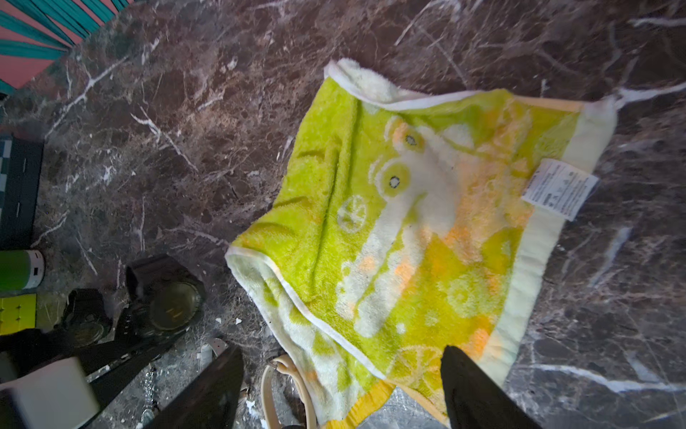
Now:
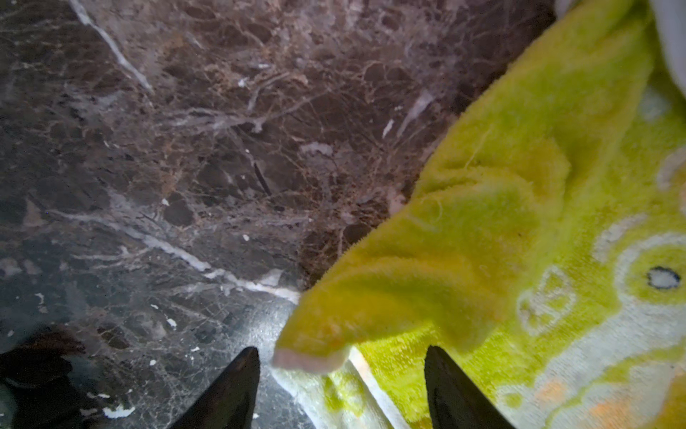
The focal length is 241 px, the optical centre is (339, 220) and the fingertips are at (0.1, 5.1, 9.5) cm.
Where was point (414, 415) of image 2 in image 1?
[306, 297]
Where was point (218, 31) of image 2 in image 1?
[217, 141]
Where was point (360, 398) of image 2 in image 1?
[278, 289]
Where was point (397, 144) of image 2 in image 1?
[282, 161]
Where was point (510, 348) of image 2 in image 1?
[337, 240]
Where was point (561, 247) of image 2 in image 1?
[357, 183]
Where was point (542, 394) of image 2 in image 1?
[362, 266]
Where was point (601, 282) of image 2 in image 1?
[374, 194]
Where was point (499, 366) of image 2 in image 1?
[336, 253]
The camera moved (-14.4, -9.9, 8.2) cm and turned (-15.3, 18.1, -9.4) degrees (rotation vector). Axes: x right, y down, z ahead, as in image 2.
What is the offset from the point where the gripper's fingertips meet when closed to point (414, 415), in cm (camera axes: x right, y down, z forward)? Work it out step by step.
Same point in image 1: (306, 297)
Lens distortion: small
Without the rotation = (306, 297) rotated by (15.3, -18.1, 9.4) degrees = (218, 221)
Shift in x = 218 - 414 = -196 px
Pixels from centre = 218 - 339 = -121 px
Depth = (focal length * move right - pixels from centre * move ahead) / shift = (241 * (-14.4) - (-121) * 8.2) / (-196) = (-3470.4 - (-992.2)) / (-196) = -2478.2 / (-196) = 12.6 cm
Right of the camera ≈ 4.0 cm
Down from the camera ≈ 9.5 cm
From the fingertips = (right, down, depth) - fingertips = (4.0, 9.5, 12.6) - (0.1, 5.1, 9.5) = (3.9, 4.4, 3.1) cm
Between the fingers? no
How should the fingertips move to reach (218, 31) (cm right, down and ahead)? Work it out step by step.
Same point in image 1: (217, 141)
Lens distortion: small
Without the rotation = (217, 141) rotated by (15.3, -18.1, 9.4) degrees = (91, -14)
Shift in x = 91 - 218 = -127 px
Pixels from centre = 91 - 339 = -248 px
Depth = (focal length * move right - pixels from centre * move ahead) / shift = (241 * (-14.4) - (-248) * 8.2) / (-127) = (-3470.4 - (-2033.6)) / (-127) = -1436.8 / (-127) = 11.3 cm
Right of the camera ≈ -5.7 cm
Down from the camera ≈ -8.3 cm
From the fingertips = (right, down, depth) - fingertips = (-5.7, -8.3, 11.3) - (0.1, 5.1, 9.5) = (-5.8, -13.4, 1.8) cm
Between the fingers? no
